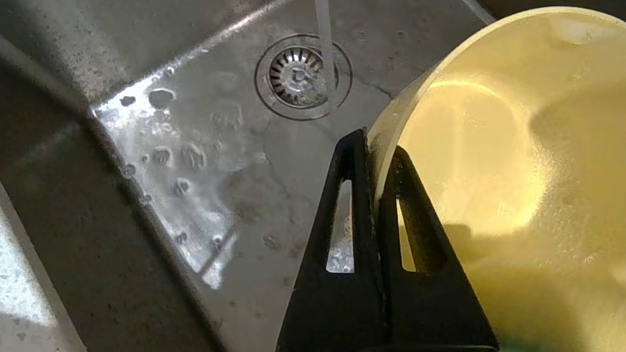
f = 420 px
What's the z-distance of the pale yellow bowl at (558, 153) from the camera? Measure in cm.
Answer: Roughly 17.8cm.
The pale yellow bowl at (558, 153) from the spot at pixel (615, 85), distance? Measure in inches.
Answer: Around 1.4in.
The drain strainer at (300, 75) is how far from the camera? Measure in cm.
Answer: 43.8cm from the camera.
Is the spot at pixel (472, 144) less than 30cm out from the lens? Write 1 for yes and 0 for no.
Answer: 1
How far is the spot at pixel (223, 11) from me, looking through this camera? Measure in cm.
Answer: The spot at pixel (223, 11) sits about 42.3cm away.
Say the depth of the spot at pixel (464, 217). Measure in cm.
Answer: It's about 18.4cm away.
